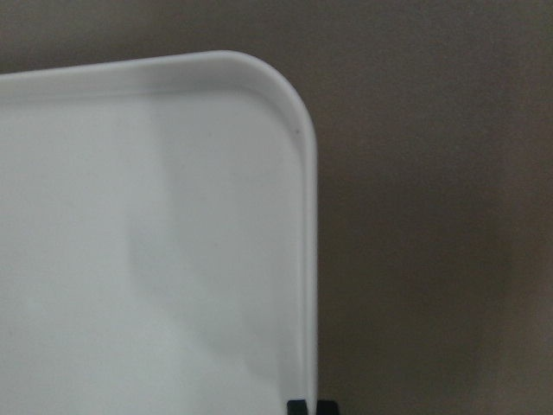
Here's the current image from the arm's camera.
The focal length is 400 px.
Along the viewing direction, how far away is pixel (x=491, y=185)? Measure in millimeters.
172

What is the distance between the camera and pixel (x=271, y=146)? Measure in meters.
0.197

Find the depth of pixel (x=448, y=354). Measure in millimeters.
185

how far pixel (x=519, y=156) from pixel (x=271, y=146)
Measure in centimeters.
10.9

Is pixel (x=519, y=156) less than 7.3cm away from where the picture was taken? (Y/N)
N

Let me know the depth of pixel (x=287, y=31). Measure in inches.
7.3

